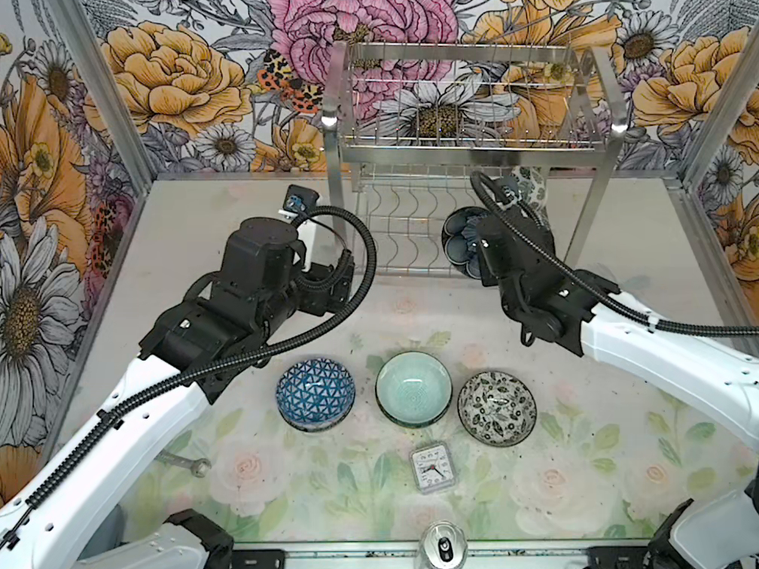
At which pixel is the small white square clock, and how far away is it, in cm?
(434, 469), 82.6 cm
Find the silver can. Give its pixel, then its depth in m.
(443, 546), 0.655 m
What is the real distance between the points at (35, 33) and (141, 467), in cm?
74.9
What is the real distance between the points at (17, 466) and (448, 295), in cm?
72.1
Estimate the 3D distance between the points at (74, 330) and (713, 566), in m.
1.000
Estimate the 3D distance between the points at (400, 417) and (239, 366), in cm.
37.5
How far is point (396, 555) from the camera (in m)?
0.783
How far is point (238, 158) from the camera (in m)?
1.238
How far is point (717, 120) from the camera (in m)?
1.149
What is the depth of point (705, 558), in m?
0.623
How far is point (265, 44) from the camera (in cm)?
102.9
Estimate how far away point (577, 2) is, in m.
0.981
